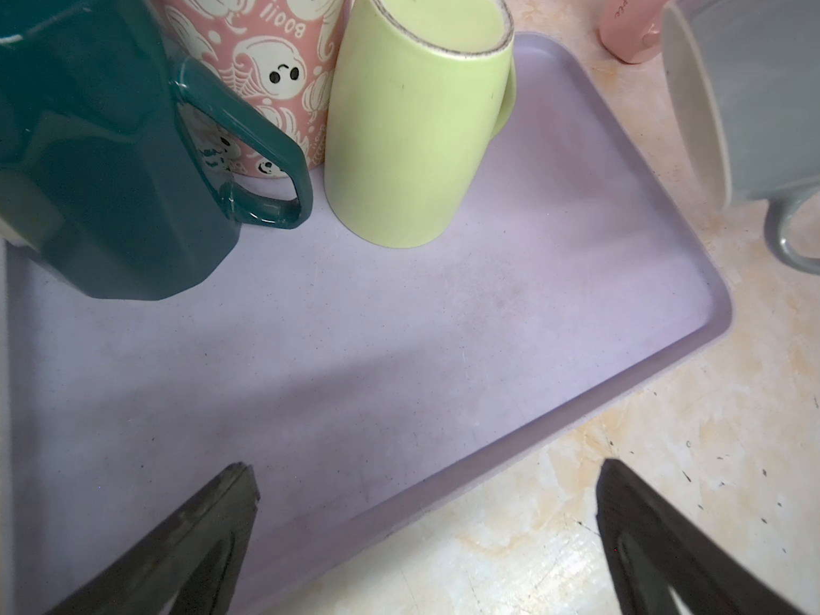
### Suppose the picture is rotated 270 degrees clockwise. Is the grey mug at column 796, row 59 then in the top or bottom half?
top

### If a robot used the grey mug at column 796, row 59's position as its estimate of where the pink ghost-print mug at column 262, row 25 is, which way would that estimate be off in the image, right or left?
right

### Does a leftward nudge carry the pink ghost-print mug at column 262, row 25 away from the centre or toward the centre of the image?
away from the centre

